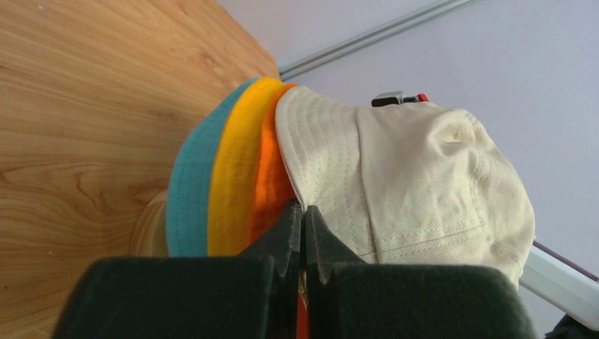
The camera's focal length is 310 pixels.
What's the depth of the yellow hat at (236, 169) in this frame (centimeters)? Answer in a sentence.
The distance between the lens and the yellow hat at (236, 169) is 14 centimeters.
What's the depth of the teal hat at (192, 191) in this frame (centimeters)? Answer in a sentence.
The distance between the lens and the teal hat at (192, 191) is 14 centimeters.
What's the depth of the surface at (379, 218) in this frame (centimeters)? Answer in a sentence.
The distance between the lens and the surface at (379, 218) is 14 centimeters.
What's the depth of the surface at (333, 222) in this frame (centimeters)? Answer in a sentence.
The distance between the lens and the surface at (333, 222) is 14 centimeters.
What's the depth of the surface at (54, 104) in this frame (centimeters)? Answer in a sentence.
The distance between the lens and the surface at (54, 104) is 20 centimeters.
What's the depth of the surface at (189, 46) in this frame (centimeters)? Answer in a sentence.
The distance between the lens and the surface at (189, 46) is 40 centimeters.
